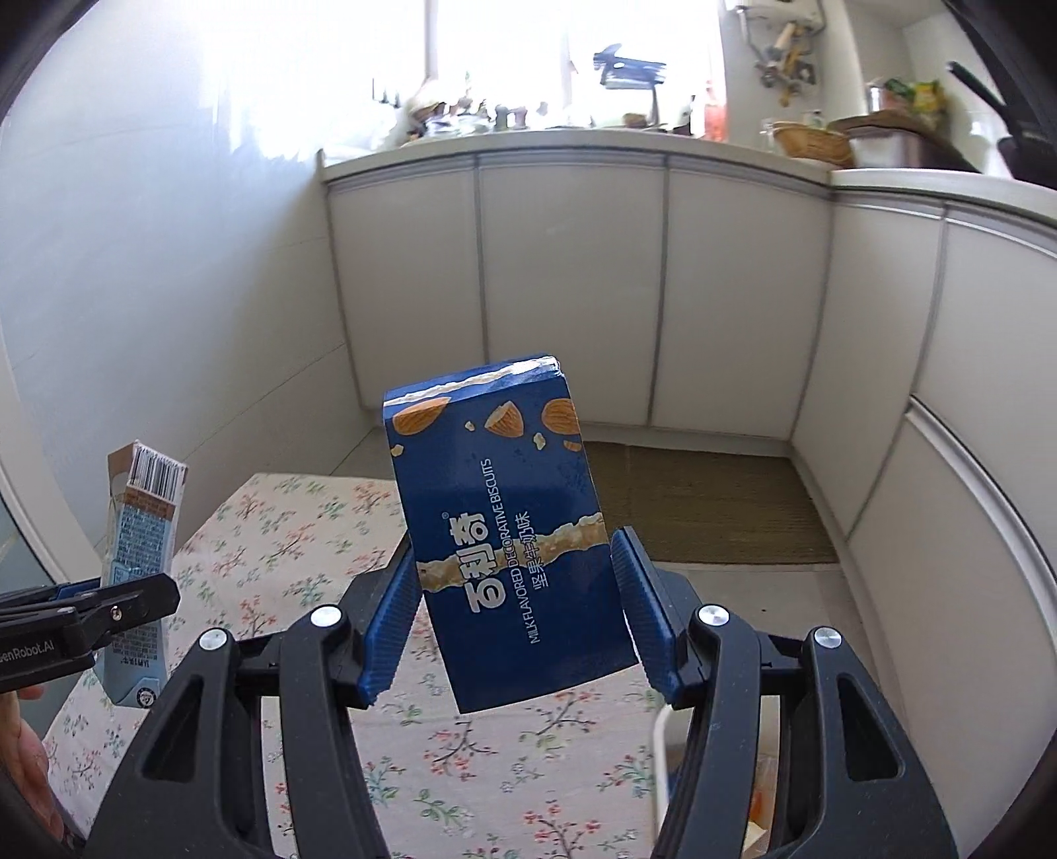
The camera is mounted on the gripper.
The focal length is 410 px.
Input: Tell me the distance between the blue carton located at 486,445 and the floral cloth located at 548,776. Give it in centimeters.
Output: 27.7 cm
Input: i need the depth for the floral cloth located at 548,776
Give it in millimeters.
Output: 227 mm
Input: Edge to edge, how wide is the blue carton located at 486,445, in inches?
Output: 2.2 in
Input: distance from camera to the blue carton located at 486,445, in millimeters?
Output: 118 mm
